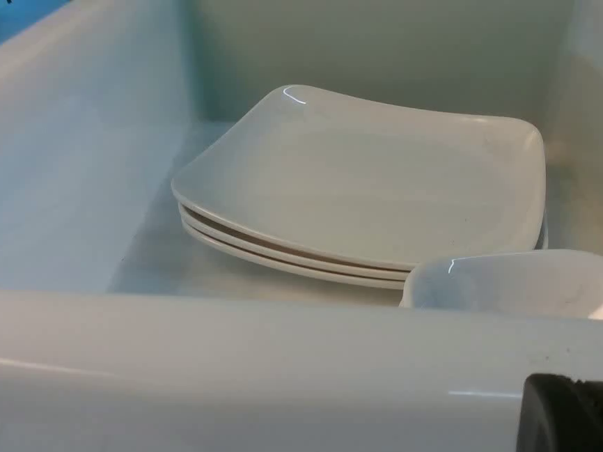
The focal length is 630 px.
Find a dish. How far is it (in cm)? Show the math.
Pixel: (369, 183)
Opposite edges: (200, 155), (543, 208)
Apparent size = √((543 − 200)² + (208 − 155)²) = 347 px
Real size ≈ 22.5 cm
Depth = focal length × real size / apparent size = 630 × 22.5 / 347 = 40.9 cm
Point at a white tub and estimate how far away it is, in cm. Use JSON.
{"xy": [81, 394], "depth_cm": 12.1}
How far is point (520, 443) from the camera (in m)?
0.117
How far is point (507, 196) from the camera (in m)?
0.414
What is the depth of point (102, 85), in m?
0.353
